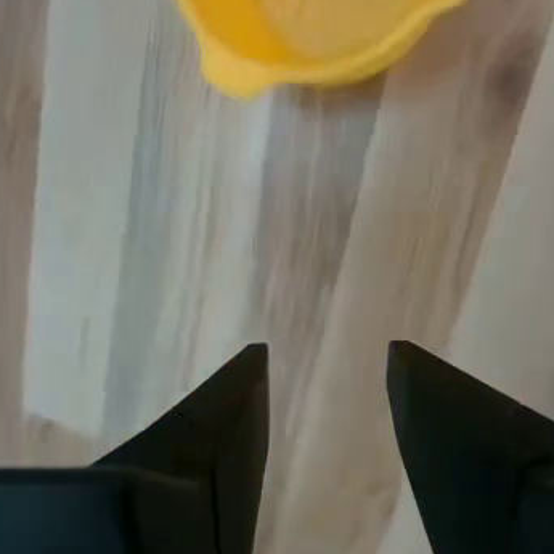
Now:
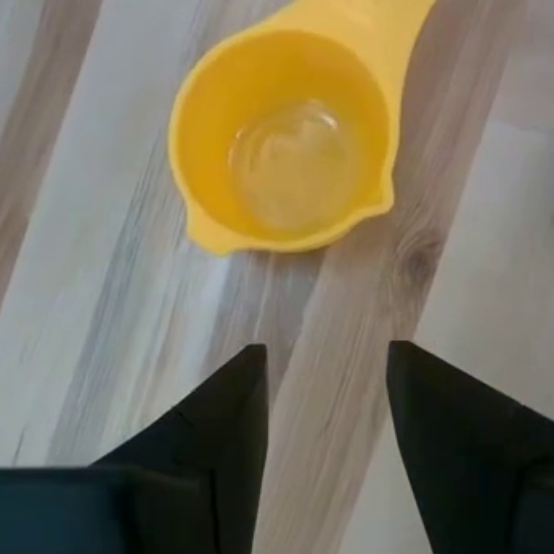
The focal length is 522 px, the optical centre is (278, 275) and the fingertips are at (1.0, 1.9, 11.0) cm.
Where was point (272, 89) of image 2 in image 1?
out of view
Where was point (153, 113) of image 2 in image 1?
out of view
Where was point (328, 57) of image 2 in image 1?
out of view
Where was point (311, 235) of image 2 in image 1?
[365, 51]
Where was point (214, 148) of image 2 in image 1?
out of view
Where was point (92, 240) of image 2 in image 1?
[112, 107]
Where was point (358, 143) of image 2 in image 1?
out of view
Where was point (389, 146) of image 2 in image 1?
out of view
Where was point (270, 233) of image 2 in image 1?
[311, 58]
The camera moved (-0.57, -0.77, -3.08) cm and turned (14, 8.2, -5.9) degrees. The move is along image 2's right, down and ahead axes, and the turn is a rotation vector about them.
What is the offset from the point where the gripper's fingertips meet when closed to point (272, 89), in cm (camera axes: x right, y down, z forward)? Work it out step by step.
In image 1: out of view, so can't triangulate
Estimated depth ≈ 19.9 cm
Right of the camera = (x − centre x) × depth ÷ focal length = (272 − 278) × 19.9 ÷ 522 = -0.2 cm
Down from the camera = (y − centre y) × depth ÷ focal length = (89 − 275) × 19.9 ÷ 522 = -7.1 cm
From the fingertips = (right, down, depth) − fingertips = (-0.2, -7.1, 19.9) − (1.0, 1.9, 11.0) = (-1.2, -9.0, 8.9) cm
Between the fingers? no
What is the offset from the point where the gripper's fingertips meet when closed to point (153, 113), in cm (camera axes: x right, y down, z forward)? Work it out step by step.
In image 1: out of view, so can't triangulate
Estimated depth ≈ 22.8 cm
Right of the camera = (x − centre x) × depth ÷ focal length = (153 − 278) × 22.8 ÷ 522 = -5.5 cm
Down from the camera = (y − centre y) × depth ÷ focal length = (113 − 275) × 22.8 ÷ 522 = -7.1 cm
From the fingertips = (right, down, depth) − fingertips = (-5.5, -7.1, 22.8) − (1.0, 1.9, 11.0) = (-6.5, -9.0, 11.8) cm
Between the fingers? no
